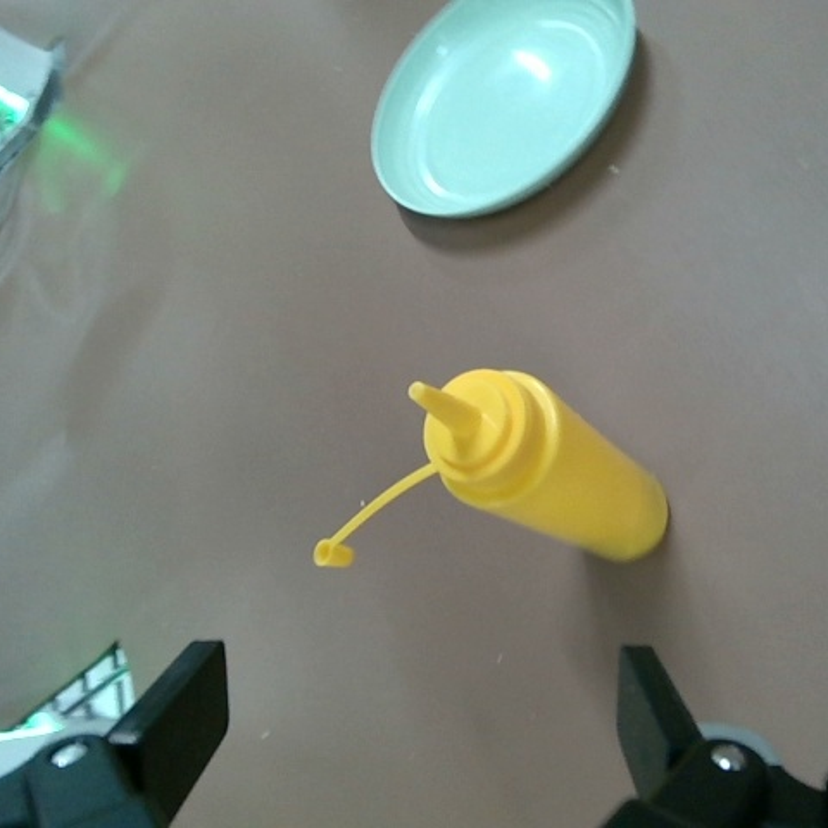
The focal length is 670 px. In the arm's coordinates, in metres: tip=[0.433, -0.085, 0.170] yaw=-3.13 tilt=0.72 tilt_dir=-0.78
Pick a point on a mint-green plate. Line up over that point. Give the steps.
Mint-green plate: at (506, 87)
Spot straight below the gripper: (649, 663)
Offset right in the picture ≈ -0.055 m
Offset up in the picture ≈ 0.377 m
Picture right, in the arm's axes = (cos(yaw), sin(yaw)) = (cos(-3.13), sin(-3.13)) = (-1.000, -0.012)
Picture up, in the arm's axes = (-sin(yaw), cos(yaw)) = (0.012, -1.000)
Move = offset right · picture right + offset up · picture up = -0.055 · (-1.000, -0.012) + 0.377 · (0.012, -1.000) = (0.060, -0.376) m
New position = tip + move = (0.433, -0.085) + (0.060, -0.376) = (0.493, -0.461) m
Distance to move = √(0.060² + (-0.376)²) = 0.381 m
Lined up before moving (within 0.02 m)? 0.381 ≥ 0.02, so no
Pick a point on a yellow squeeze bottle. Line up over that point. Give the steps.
Yellow squeeze bottle: at (513, 452)
Spot straight below the gripper: (649, 663)
Offset right in the picture ≈ 0.011 m (measured parallel to the ground, though from here the point appears left of the landing spot)
Offset up in the picture ≈ 0.060 m
Picture right, in the arm's axes = (cos(yaw), sin(yaw)) = (cos(-3.13), sin(-3.13)) = (-1.000, -0.012)
Picture up, in the arm's axes = (-sin(yaw), cos(yaw)) = (0.012, -1.000)
Move = offset right · picture right + offset up · picture up = 0.011 · (-1.000, -0.012) + 0.060 · (0.012, -1.000) = (-0.010, -0.060) m
New position = tip + move = (0.433, -0.085) + (-0.010, -0.060) = (0.423, -0.145) m
Distance to move = √((-0.010)² + (-0.060)²) = 0.061 m
Lined up before moving (within 0.02 m)? 0.061 ≥ 0.02, so no
